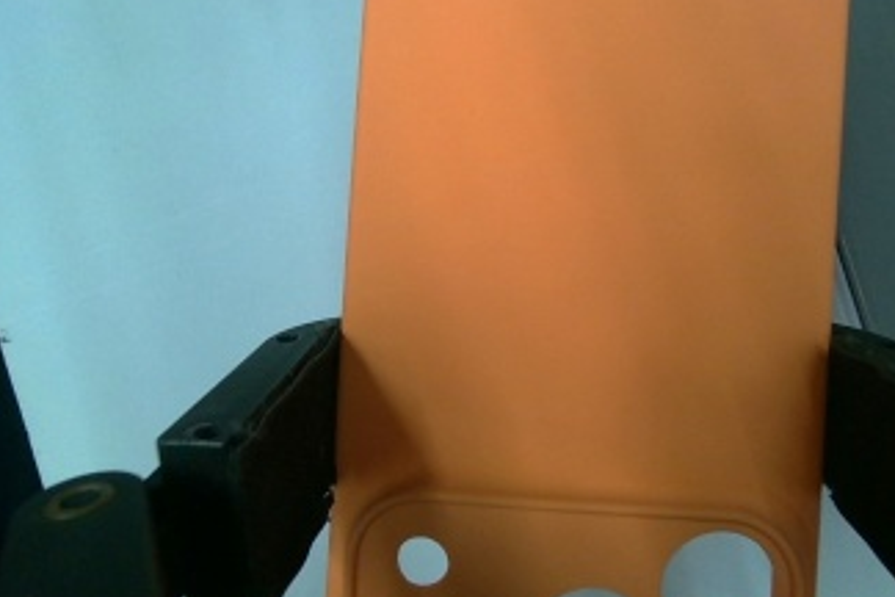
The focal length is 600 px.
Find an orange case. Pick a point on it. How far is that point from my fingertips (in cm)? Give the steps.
Where the fingertips would meet: pixel (562, 352), depth ~ 11.2 cm
Orange case: pixel (586, 324), depth ~ 7.8 cm
Ahead = object depth - fingertip depth = 7.8 - 11.2 = -3.4 cm
Right of the fingertips ~ 0.0 cm
Down from the fingertips ~ -0.6 cm
Total distance = sqrt(ahead**2 + right**2 + down**2) = sqrt((-3.4)**2 + 0.0**2 + (-0.6)**2) = 3.5 cm
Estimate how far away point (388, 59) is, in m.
0.08
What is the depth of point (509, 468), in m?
0.08
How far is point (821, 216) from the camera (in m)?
0.08
